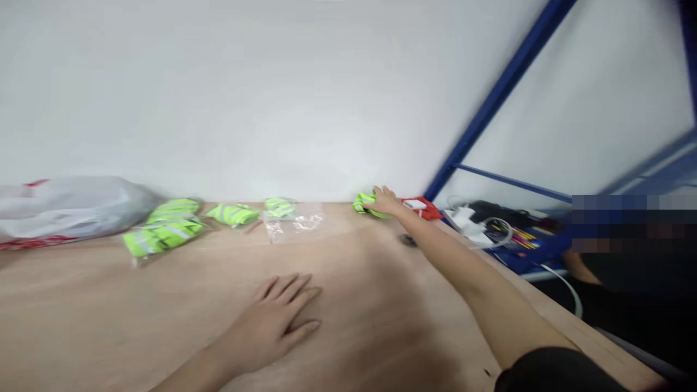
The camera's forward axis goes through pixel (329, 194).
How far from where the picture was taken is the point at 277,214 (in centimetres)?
49.3

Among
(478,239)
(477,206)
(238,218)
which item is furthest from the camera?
(477,206)

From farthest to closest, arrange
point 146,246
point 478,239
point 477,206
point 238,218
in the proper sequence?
point 477,206, point 478,239, point 238,218, point 146,246

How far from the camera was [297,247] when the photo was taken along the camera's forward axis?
425 mm

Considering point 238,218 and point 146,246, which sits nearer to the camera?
point 146,246

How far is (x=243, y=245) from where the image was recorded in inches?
16.31

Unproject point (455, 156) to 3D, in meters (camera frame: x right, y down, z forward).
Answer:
(0.451, -0.181, 0.603)

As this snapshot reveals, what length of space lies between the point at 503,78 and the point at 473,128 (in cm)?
16.2

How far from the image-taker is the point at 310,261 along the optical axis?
39.1 centimetres

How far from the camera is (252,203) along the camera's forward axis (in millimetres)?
582

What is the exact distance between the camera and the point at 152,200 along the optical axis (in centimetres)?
50.2

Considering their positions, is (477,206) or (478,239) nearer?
(478,239)

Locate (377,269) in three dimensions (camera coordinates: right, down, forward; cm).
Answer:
(10.9, 22.8, 38.9)

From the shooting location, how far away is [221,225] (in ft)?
1.55

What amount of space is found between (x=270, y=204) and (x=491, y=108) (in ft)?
2.55

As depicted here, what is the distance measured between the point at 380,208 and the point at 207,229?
18.04 inches

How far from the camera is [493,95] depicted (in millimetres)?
485

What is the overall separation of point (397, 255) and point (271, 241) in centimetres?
33.3

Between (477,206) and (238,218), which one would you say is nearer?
(238,218)

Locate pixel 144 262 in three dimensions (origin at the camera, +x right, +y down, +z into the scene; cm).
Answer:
(-37.4, 18.1, 33.9)

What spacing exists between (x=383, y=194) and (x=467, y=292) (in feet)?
1.06

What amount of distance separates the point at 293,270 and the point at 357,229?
23.7 centimetres

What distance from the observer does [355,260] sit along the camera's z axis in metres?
0.41
